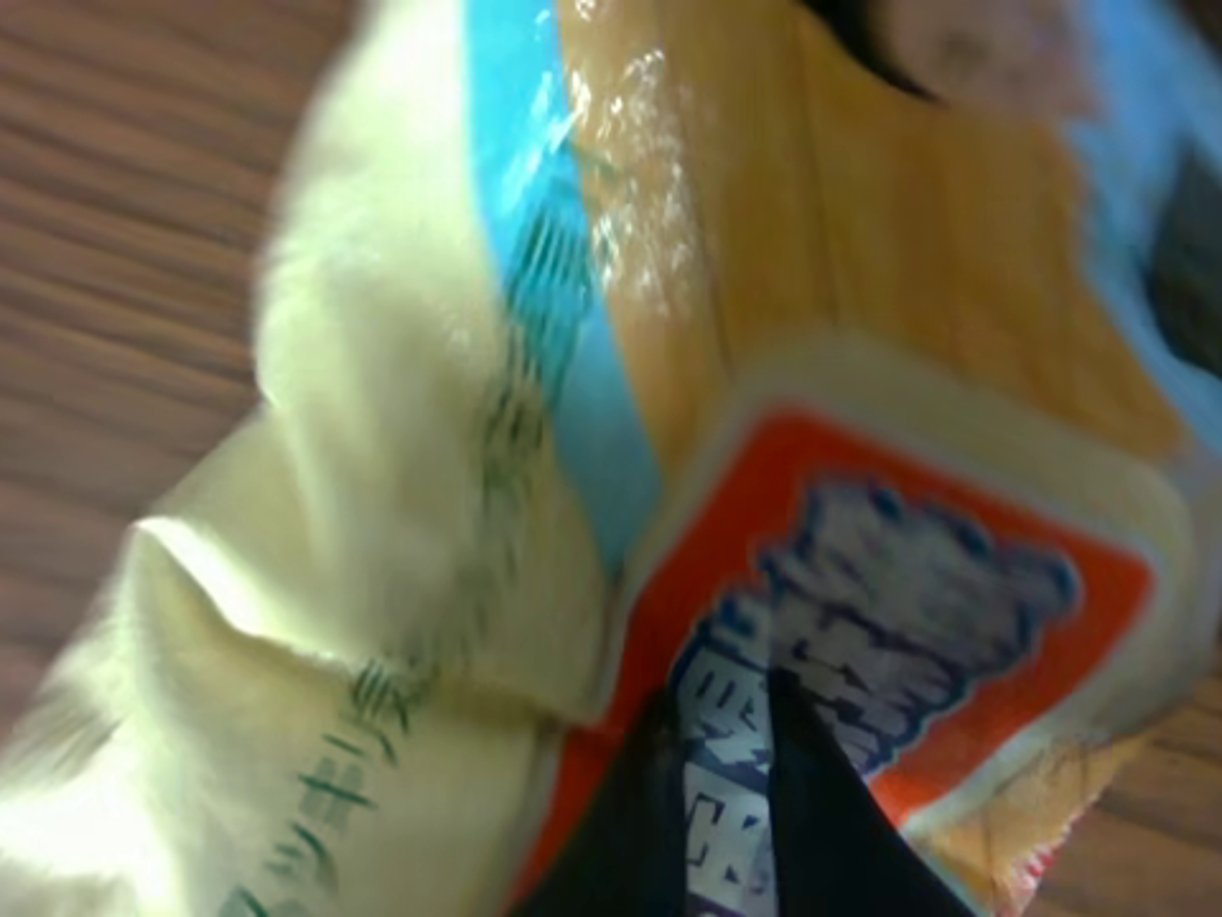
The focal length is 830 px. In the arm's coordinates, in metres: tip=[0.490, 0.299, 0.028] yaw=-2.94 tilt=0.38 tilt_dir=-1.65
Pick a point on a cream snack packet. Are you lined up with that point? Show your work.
Cream snack packet: pixel (787, 294)
Going straight down, the gripper lands at: (692, 742)
Offset right in the picture ≈ 0.012 m
Offset up in the picture ≈ 0.055 m
Picture right, in the arm's axes = (cos(yaw), sin(yaw)) = (cos(-2.94), sin(-2.94)) = (-0.980, -0.200)
Picture up, in the arm's axes = (-sin(yaw), cos(yaw)) = (0.200, -0.980)
Move = offset right × picture right + offset up × picture up = 0.012 × (-0.980, -0.200) + 0.055 × (0.200, -0.980) = (-0.001, -0.056) m
Goal = tip + move = (0.490, 0.299) + (-0.001, -0.056) = (0.489, 0.243) m
Length of the move = √((-0.001)² + (-0.056)²) = 0.056 m
Lined up (within 0.02 m)? 0.056 ≥ 0.02, so no
